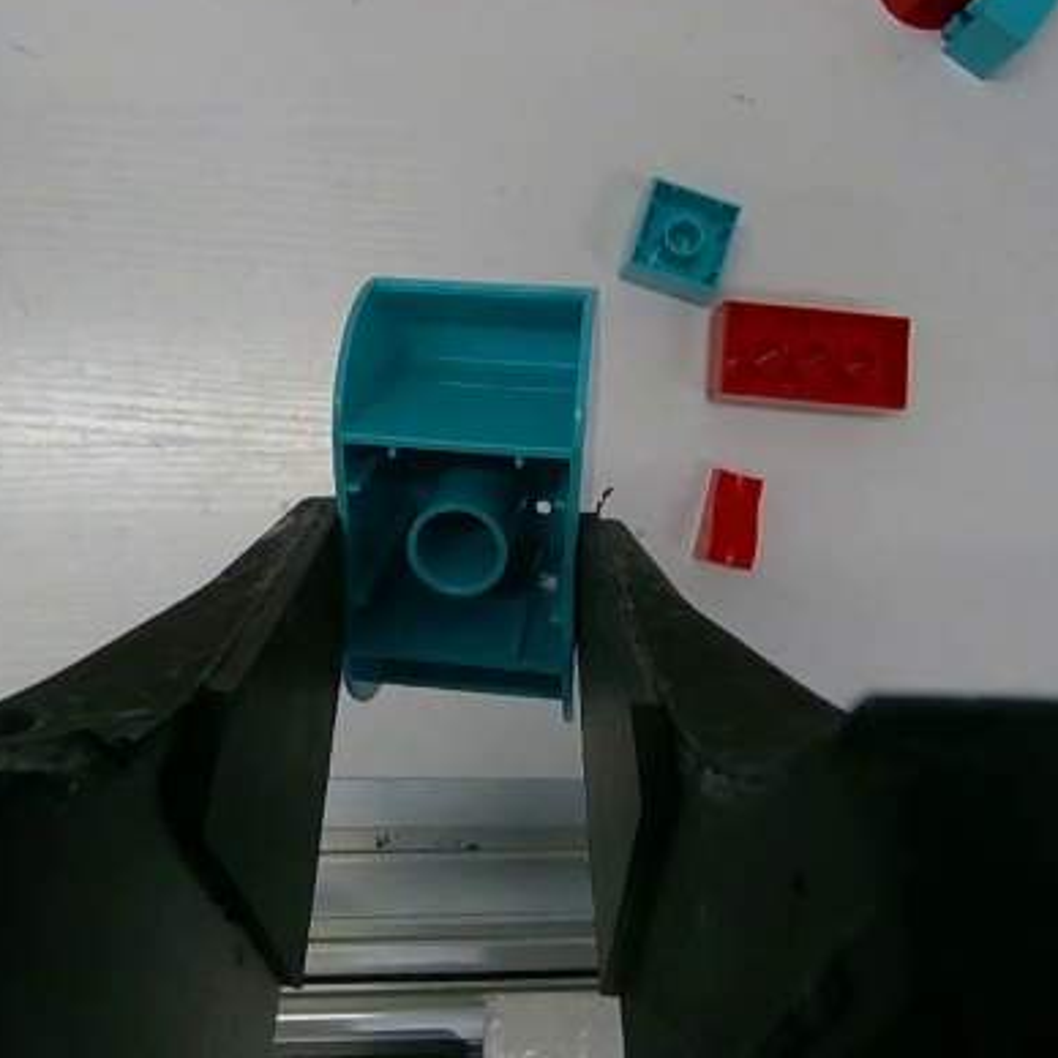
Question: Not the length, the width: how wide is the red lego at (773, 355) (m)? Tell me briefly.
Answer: Around 0.032m across.

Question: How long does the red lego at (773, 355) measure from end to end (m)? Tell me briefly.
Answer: Estimated 0.067m.

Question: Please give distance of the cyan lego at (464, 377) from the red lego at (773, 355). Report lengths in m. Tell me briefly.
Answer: Roughly 0.230m.

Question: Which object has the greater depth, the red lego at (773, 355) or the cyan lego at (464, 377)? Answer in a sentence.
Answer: The red lego is the more distant one.

